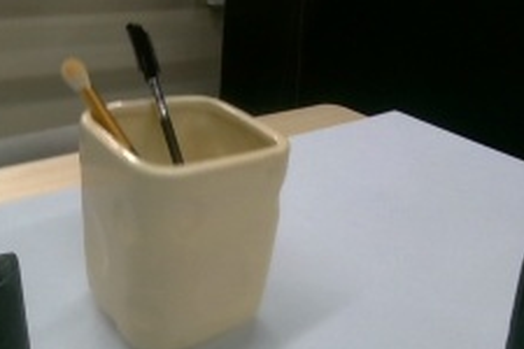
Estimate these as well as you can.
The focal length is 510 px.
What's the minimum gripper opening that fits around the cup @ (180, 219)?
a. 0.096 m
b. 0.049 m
a
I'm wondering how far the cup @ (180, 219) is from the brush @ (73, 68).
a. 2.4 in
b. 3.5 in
b
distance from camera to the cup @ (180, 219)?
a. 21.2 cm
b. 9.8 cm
a
